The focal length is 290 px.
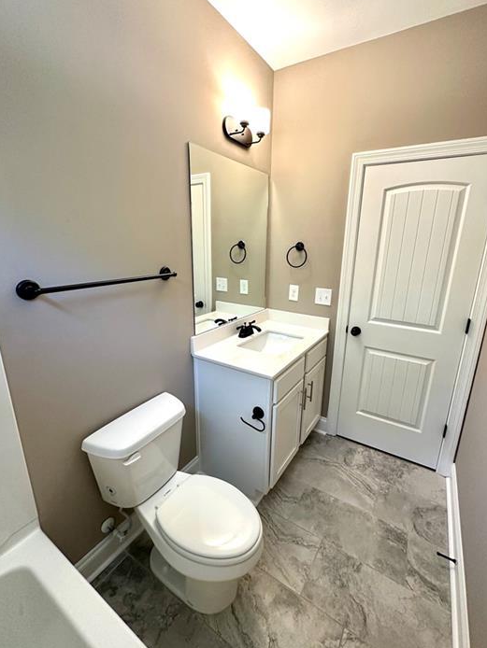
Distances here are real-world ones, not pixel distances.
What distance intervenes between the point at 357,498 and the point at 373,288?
52.0 inches

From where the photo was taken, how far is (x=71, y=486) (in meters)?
1.23

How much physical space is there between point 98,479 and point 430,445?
2.01m

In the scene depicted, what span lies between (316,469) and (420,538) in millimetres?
644

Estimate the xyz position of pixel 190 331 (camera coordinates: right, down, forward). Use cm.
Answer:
(-31, 4, 168)

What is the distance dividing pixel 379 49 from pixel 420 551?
9.03 ft

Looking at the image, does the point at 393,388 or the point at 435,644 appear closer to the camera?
the point at 435,644

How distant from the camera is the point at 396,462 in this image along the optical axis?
6.74 feet

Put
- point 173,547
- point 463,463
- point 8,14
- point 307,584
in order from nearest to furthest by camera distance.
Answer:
point 8,14
point 173,547
point 307,584
point 463,463

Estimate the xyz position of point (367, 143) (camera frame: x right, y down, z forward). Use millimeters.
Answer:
(769, -1119, 1710)

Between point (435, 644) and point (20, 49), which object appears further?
point (435, 644)

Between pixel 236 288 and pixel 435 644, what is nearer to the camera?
pixel 435 644

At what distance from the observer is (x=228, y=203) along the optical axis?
1821 mm

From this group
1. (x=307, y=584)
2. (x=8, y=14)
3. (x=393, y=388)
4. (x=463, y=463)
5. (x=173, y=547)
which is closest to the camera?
(x=8, y=14)

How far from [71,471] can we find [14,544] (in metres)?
0.25

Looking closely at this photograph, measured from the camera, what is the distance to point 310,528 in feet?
5.25

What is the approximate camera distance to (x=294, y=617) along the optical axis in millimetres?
1237

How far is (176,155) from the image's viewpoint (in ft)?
4.57

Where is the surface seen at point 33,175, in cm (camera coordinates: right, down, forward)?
(-69, -49, 94)

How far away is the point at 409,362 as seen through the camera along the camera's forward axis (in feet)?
6.17

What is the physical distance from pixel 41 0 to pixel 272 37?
1285mm

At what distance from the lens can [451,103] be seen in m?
1.46

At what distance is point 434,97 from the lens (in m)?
1.49
